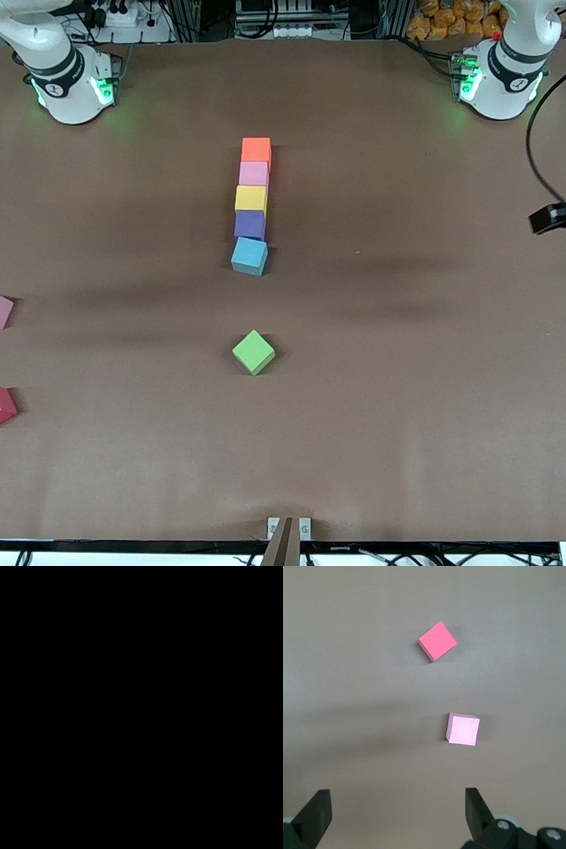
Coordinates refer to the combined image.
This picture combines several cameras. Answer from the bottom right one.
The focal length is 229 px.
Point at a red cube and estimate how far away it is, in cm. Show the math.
Pixel: (437, 641)
Endpoints: (424, 651), (449, 632)
Size in pixels = √((449 - 424)² + (651 - 632)²) = 31 px
Real size ≈ 6.7 cm
Distance = focal length · real size / size in pixels = 229 · 6.7 / 31 = 49.5 cm
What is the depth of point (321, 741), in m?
0.583
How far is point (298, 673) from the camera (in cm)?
56.3
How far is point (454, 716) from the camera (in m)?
0.510
